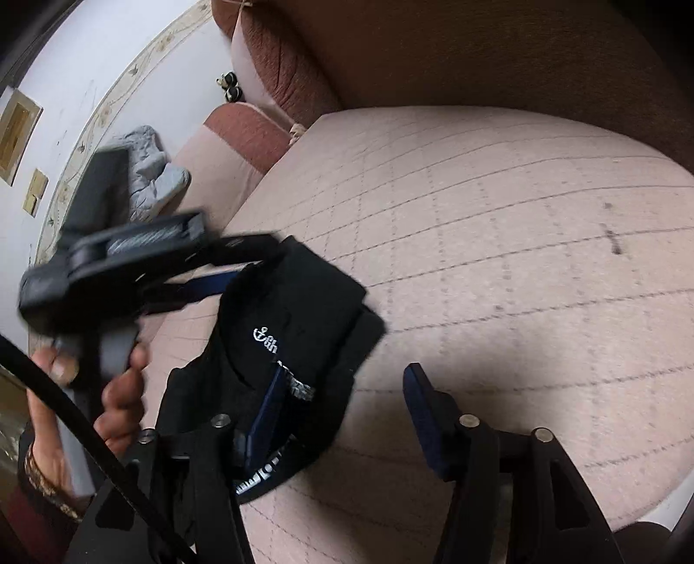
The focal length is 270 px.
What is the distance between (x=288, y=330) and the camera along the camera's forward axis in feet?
0.538

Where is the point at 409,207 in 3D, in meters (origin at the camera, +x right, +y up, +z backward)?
(0.055, 0.075, -0.210)

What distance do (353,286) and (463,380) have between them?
0.087 metres

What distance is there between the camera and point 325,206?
29.1 centimetres

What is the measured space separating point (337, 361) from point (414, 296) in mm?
64

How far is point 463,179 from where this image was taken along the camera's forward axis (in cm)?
18.7

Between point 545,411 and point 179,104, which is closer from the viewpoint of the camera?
point 545,411

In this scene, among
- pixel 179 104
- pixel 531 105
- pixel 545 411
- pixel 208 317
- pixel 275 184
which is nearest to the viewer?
pixel 545 411

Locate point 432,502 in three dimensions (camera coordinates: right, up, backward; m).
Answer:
(0.045, -0.103, -0.099)

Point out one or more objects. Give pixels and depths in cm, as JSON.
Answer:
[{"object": "pale pink quilted sofa cushion", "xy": [498, 243], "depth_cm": 14.7}, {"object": "black pants", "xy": [299, 330], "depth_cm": 16.1}]

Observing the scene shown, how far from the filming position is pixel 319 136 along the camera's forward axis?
0.442 meters

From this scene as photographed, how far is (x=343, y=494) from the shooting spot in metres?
0.127

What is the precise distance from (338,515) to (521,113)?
0.371m

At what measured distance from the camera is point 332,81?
0.447 m

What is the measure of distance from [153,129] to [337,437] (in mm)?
942

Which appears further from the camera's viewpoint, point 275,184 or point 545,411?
point 275,184

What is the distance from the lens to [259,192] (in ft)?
1.572

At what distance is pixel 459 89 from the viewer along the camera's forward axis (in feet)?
0.746
